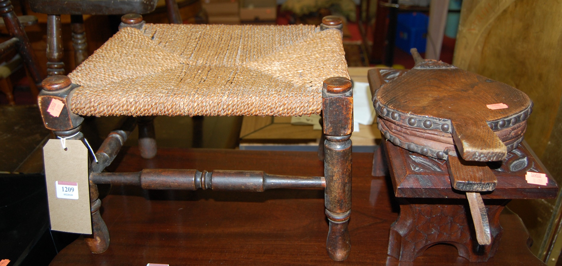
depth from camera for the cream paper auction tag at 67,185
(A) 0.78 m
(B) 0.40 m
Answer: (A) 0.78 m
camera to the cardboard box at 258,13 distance pls
(A) 2.22 m
(B) 4.36 m
Answer: (A) 2.22 m
Find out if the spot at pixel 245,15 is farther than 1 m from the camera
(A) Yes
(B) No
Answer: (A) Yes
Based on this photo, what's the distance between the wooden stool frame at 218,178 and the cardboard box at 258,13?
(A) 0.71 m
(B) 1.53 m
Answer: (B) 1.53 m
